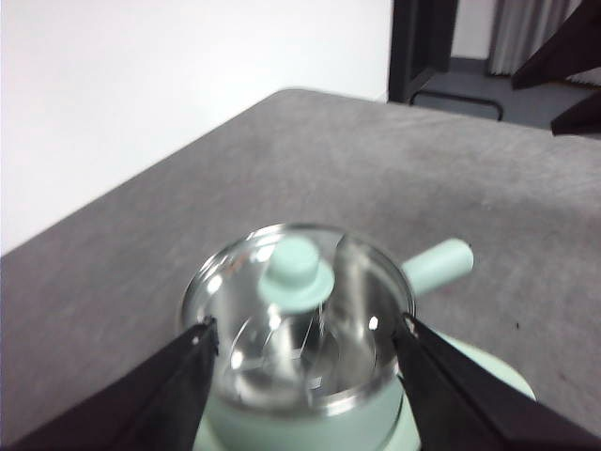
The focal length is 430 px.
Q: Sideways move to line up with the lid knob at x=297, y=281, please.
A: Left 0.7 centimetres.
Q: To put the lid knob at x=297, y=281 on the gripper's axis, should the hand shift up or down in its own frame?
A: Down.
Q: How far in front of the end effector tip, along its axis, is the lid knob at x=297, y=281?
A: 13.1 centimetres.
